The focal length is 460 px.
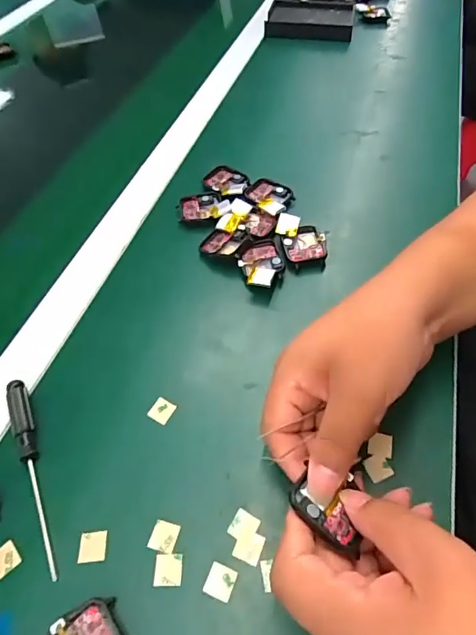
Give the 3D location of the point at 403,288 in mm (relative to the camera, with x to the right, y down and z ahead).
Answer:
(101, -18, 272)

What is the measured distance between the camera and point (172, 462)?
0.319 metres

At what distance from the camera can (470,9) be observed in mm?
917

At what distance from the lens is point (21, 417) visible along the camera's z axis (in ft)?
1.084

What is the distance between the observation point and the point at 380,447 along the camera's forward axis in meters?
0.312

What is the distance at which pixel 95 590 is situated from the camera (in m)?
0.281

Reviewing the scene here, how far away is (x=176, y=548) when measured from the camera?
0.291m

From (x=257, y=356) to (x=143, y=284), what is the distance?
120 mm

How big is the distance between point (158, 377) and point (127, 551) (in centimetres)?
11.1

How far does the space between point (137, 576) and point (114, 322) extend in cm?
17.6

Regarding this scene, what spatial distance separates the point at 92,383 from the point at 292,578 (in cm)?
19.4

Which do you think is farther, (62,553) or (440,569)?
(62,553)

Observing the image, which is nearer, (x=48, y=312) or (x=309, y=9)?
(x=48, y=312)

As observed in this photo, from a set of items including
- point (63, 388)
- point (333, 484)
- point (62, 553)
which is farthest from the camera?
point (63, 388)

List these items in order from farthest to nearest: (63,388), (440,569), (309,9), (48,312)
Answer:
(309,9) > (48,312) > (63,388) > (440,569)

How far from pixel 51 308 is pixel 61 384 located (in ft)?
0.267

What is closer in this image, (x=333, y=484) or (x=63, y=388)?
(x=333, y=484)

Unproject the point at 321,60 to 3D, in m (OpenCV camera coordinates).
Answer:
(0.124, -0.384, 0.632)

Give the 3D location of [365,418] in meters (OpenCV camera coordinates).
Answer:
(0.071, 0.054, 0.257)

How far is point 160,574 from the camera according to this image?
284mm

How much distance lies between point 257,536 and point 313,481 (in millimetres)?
55

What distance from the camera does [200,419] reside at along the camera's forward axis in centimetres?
33.5

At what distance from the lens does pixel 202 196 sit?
453 mm
